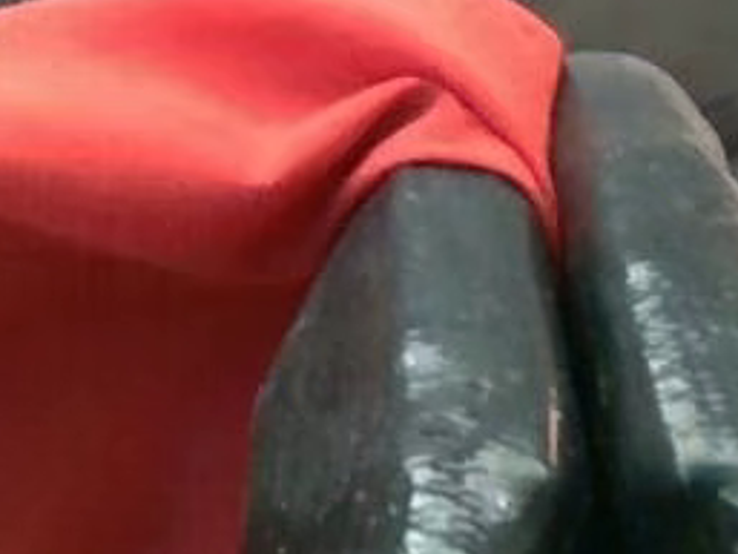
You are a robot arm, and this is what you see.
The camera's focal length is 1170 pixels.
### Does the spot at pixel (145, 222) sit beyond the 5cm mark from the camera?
Yes.

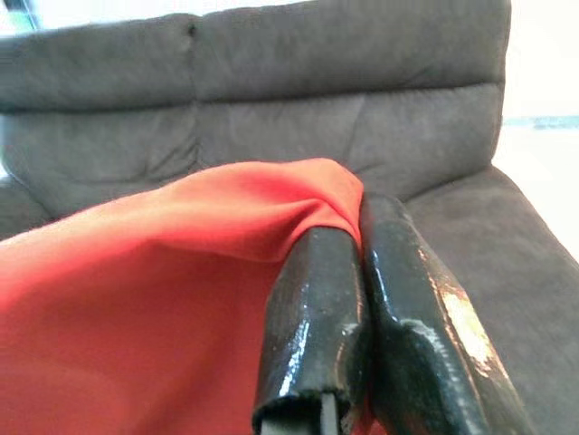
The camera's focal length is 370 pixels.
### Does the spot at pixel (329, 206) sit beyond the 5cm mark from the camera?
Yes.

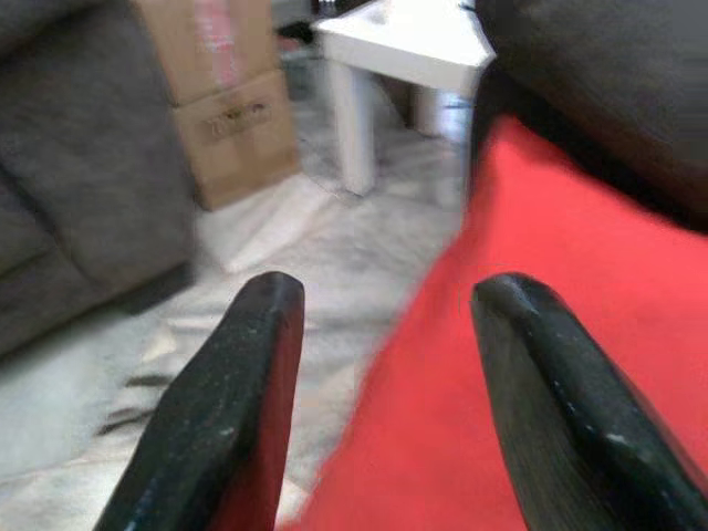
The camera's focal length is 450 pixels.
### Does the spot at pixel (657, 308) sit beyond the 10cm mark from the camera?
Yes.

